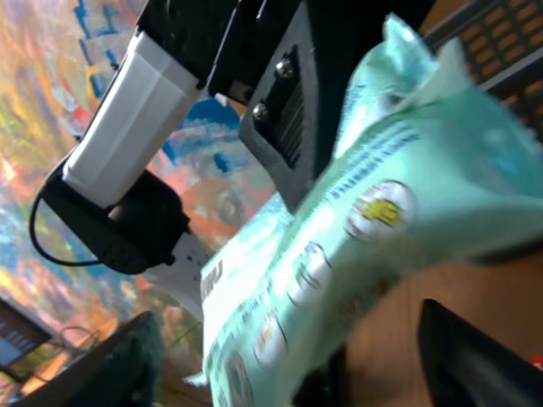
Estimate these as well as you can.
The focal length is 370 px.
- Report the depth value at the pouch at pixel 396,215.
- 61 millimetres
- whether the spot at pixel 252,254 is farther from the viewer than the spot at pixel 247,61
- no
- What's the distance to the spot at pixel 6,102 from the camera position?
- 1086 millimetres
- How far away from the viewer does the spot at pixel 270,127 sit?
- 138 millimetres
